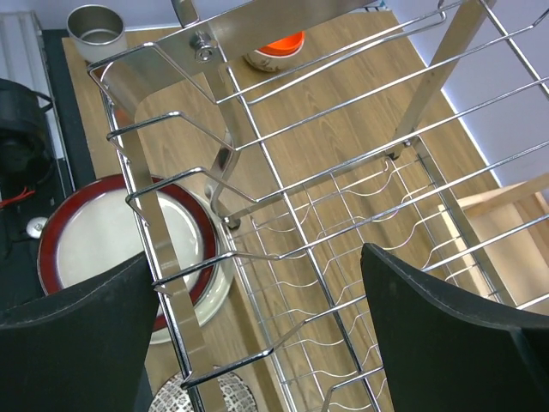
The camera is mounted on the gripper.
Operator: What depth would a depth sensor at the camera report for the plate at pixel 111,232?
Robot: Approx. 0.417 m
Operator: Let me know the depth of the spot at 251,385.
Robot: Approx. 0.435 m
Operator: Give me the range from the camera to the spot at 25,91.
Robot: Approx. 0.377 m
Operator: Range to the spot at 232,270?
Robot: Approx. 0.464 m
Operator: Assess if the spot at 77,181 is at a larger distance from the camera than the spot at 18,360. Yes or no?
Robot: Yes
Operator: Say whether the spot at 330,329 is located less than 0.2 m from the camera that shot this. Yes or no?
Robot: No
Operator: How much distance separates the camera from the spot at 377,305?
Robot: Approx. 0.124 m
